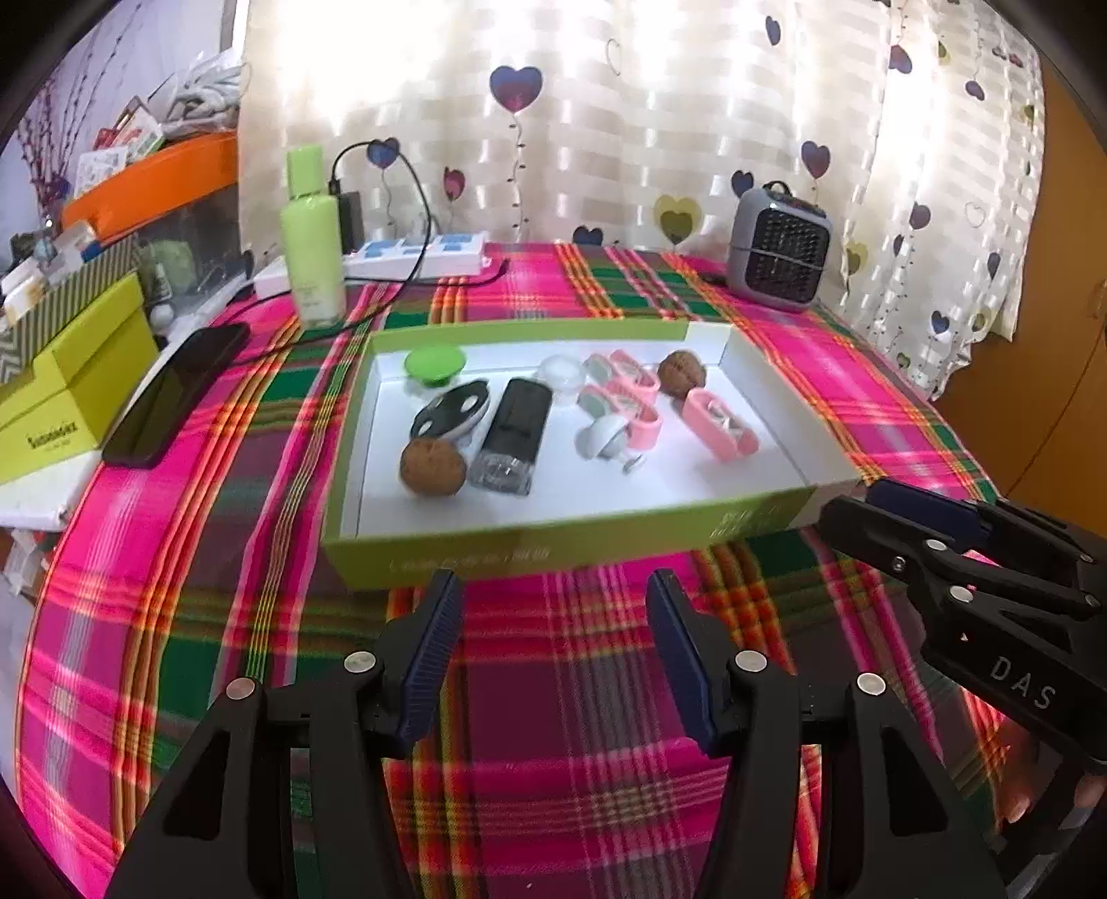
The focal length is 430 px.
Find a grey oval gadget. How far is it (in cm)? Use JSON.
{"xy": [451, 413], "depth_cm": 19.8}
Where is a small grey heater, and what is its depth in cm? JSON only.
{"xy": [782, 235], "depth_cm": 34.7}
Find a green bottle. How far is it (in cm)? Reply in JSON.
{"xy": [309, 220], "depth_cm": 23.7}
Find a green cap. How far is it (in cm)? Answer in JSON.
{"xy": [305, 160], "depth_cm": 20.8}
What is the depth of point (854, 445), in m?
0.246
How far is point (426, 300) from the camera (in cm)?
33.6
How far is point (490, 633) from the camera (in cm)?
14.7
